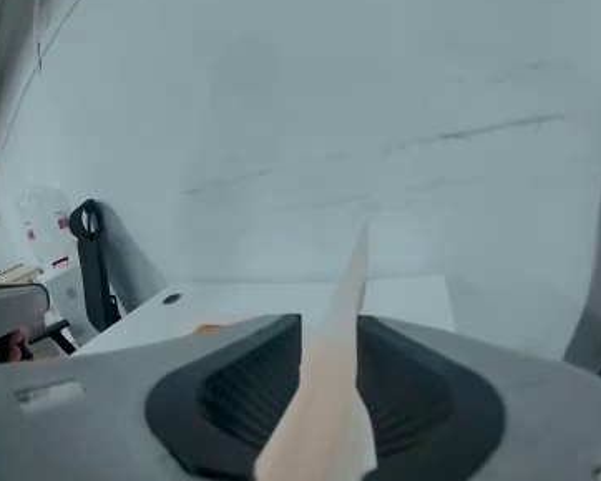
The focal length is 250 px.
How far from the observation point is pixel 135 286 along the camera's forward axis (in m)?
1.143

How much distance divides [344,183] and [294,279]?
1.035ft

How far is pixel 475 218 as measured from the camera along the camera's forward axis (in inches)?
18.69

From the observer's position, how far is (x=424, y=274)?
0.570 metres

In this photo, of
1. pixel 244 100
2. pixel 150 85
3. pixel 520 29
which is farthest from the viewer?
pixel 150 85

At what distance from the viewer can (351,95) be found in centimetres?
47.3

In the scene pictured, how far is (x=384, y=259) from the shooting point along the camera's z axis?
1.957 ft

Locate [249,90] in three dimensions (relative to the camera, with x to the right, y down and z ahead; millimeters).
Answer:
(-136, -372, 555)

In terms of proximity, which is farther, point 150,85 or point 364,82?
point 150,85

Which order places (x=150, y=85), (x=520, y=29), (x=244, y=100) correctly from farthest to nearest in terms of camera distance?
(x=150, y=85) > (x=244, y=100) > (x=520, y=29)

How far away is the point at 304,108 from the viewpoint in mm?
523

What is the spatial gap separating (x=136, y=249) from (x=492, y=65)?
1.344 m

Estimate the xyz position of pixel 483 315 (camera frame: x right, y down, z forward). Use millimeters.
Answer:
(459, 214, 551)

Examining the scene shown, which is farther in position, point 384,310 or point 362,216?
point 362,216

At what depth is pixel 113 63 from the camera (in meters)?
0.707

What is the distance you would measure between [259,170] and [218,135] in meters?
0.162

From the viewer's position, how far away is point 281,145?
58.1 centimetres

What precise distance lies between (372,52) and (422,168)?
277mm

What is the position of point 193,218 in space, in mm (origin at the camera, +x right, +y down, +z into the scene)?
(-349, -65, 794)

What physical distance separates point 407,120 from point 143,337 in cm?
84.7

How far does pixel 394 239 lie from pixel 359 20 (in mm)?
509

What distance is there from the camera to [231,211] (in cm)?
72.0

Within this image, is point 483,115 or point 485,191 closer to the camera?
point 483,115
